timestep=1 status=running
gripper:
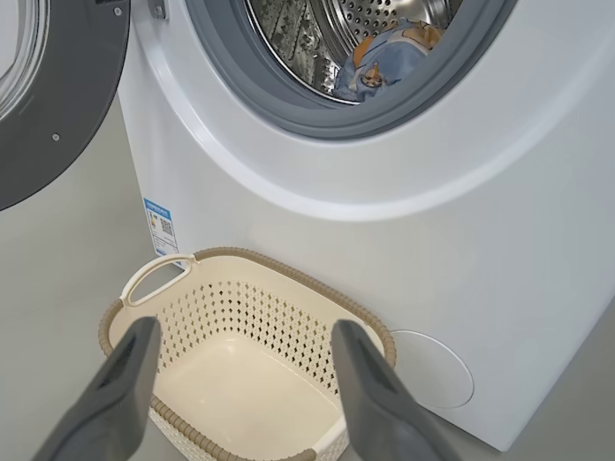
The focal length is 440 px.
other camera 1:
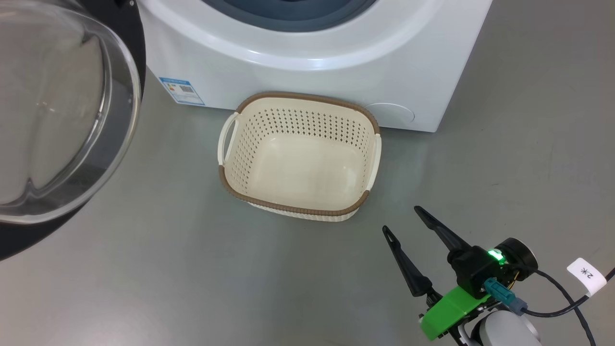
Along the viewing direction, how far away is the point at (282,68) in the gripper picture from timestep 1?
The point at (282,68) in the gripper picture from timestep 1 sits about 513 millimeters away.

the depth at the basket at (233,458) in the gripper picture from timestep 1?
About 304 millimeters.

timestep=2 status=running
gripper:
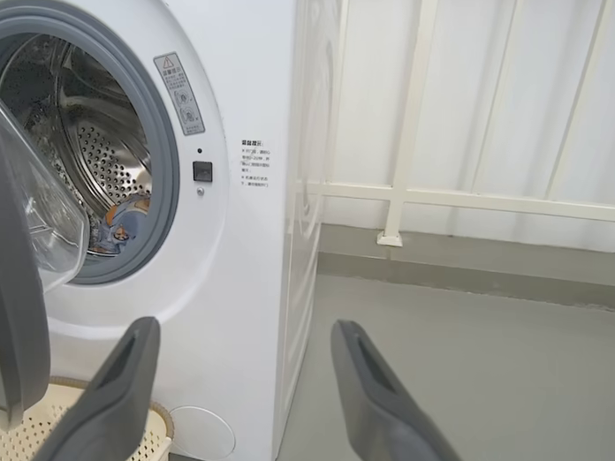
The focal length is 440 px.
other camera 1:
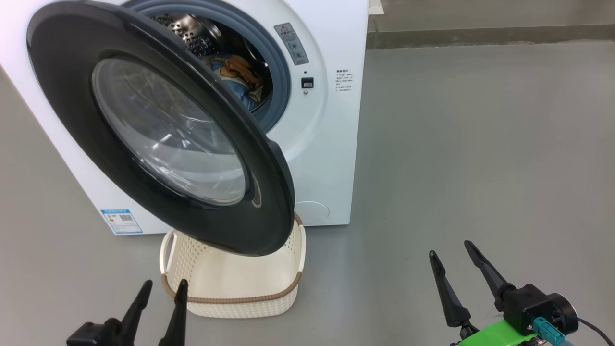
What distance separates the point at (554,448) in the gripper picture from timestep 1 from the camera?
476 millimeters or so.

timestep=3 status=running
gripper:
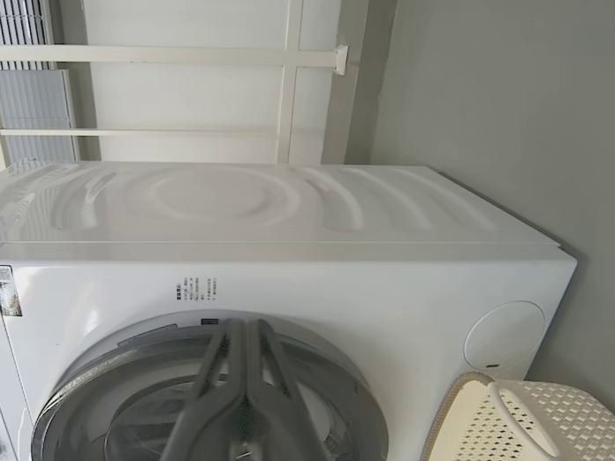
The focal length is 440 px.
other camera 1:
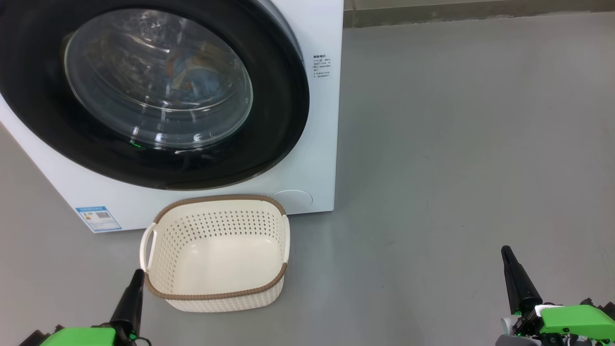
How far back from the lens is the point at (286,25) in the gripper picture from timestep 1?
592 millimeters or so.

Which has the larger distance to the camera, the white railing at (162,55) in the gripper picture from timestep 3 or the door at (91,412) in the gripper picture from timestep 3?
The white railing is deeper.

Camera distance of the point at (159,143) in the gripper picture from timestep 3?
The camera is 1131 millimeters from the point at (159,143) in the gripper picture from timestep 3.

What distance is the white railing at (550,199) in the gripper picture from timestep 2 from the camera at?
It's roughly 1166 millimeters from the lens.

